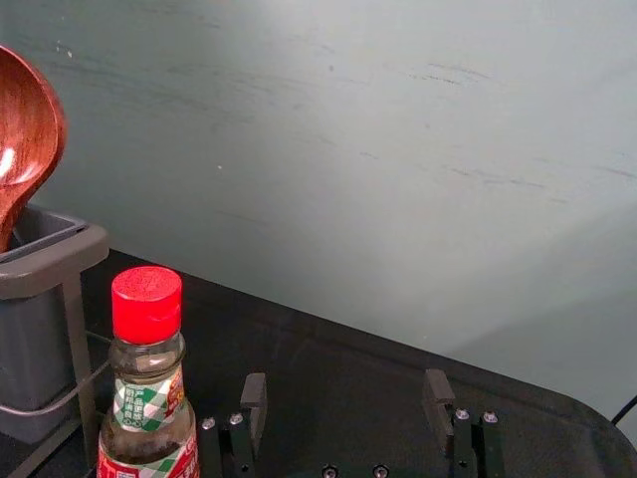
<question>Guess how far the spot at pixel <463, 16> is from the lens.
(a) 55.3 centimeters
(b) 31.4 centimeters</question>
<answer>a</answer>
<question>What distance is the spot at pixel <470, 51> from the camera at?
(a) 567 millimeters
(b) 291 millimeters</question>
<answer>a</answer>
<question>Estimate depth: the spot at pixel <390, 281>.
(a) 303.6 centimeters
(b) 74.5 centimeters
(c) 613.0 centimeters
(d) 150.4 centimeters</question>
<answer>b</answer>
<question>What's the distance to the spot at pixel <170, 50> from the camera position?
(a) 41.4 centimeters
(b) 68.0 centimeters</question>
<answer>b</answer>
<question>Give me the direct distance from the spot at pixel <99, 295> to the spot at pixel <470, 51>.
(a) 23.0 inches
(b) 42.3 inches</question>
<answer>a</answer>
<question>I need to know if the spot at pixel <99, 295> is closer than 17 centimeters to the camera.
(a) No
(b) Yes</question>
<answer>a</answer>
